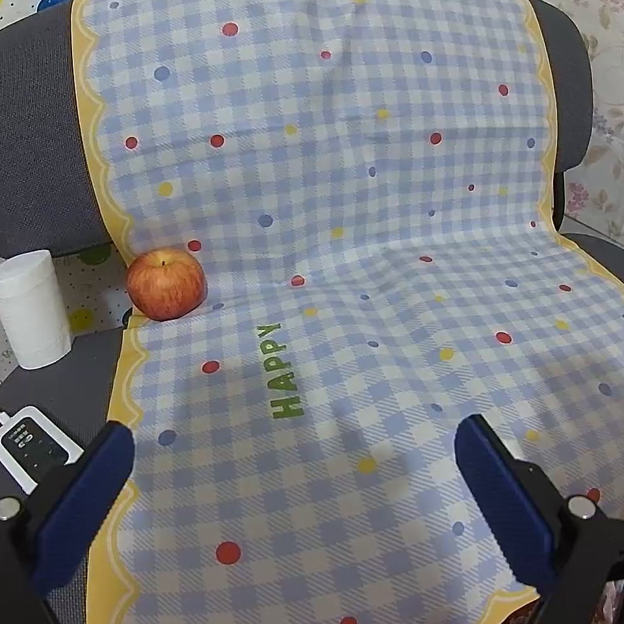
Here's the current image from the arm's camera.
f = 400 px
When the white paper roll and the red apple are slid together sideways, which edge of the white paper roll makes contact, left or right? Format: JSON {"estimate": "right"}
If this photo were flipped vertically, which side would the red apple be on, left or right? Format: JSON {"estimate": "left"}
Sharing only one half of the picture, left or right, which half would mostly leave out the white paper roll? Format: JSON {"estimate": "right"}
